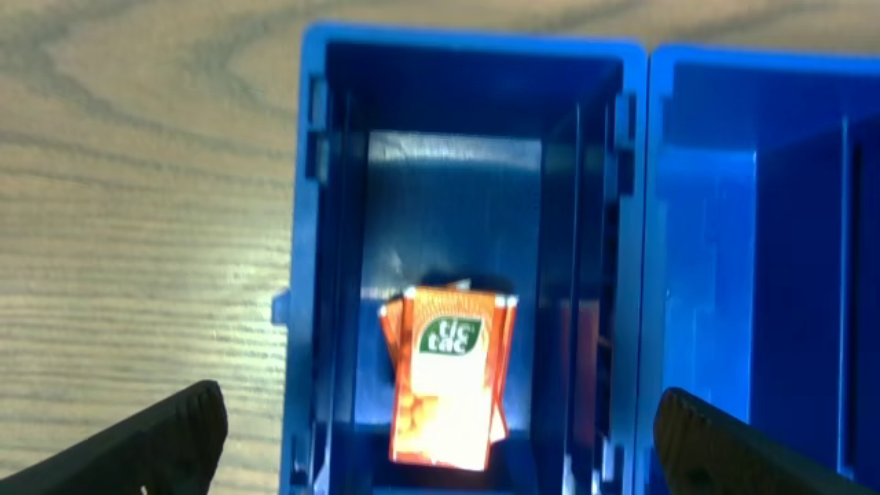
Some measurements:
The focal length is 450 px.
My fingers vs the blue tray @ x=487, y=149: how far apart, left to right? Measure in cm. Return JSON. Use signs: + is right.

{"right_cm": 1.7}

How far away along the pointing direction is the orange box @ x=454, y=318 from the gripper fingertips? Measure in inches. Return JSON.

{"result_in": 2.3}

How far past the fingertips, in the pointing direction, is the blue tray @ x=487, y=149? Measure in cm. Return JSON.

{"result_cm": 13.4}

